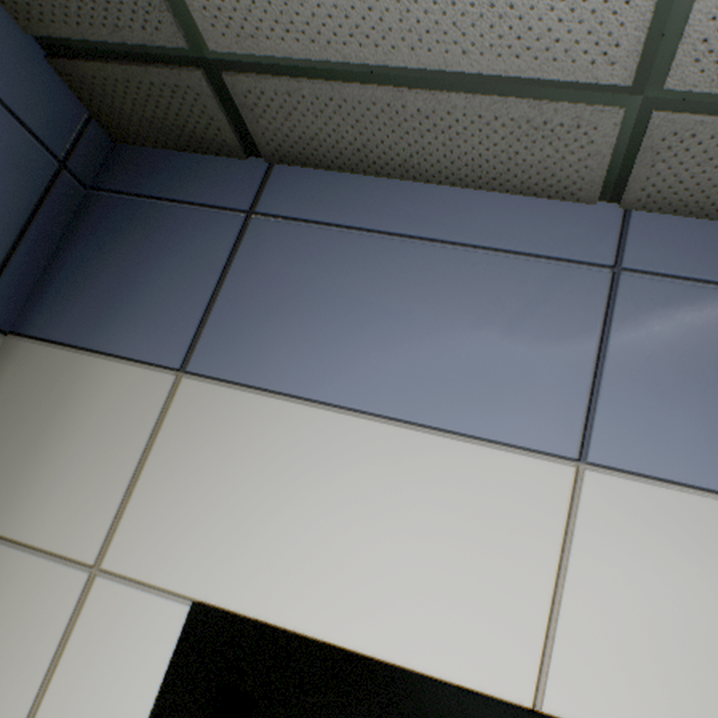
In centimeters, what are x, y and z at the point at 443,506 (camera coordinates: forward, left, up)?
(107, -19, -32)

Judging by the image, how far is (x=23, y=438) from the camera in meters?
1.39

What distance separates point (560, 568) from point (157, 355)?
3.65 feet

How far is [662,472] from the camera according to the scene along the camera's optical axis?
100cm

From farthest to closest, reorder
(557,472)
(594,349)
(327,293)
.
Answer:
(327,293) > (594,349) > (557,472)

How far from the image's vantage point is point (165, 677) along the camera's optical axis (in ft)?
3.35

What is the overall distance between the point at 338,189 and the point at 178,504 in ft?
3.08

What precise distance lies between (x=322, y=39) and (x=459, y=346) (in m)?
0.72

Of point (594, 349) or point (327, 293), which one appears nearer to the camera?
point (594, 349)

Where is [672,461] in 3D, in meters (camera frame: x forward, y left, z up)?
(1.00, -0.67, -0.22)

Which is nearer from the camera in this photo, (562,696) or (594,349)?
(562,696)

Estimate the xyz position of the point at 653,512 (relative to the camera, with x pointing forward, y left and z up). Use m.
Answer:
(0.97, -0.61, -0.32)

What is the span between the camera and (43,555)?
1.24 metres

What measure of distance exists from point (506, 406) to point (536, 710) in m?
0.61

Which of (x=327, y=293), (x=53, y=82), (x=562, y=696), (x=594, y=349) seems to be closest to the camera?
(x=562, y=696)

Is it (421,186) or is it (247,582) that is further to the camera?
(421,186)

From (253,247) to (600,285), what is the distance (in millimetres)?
921

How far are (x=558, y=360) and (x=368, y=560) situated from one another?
2.05ft

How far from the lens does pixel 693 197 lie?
1185 mm

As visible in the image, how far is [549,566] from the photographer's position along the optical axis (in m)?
0.97

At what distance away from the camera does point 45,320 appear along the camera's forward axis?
60.6 inches

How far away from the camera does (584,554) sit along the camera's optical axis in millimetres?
965

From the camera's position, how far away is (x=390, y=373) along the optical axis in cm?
124
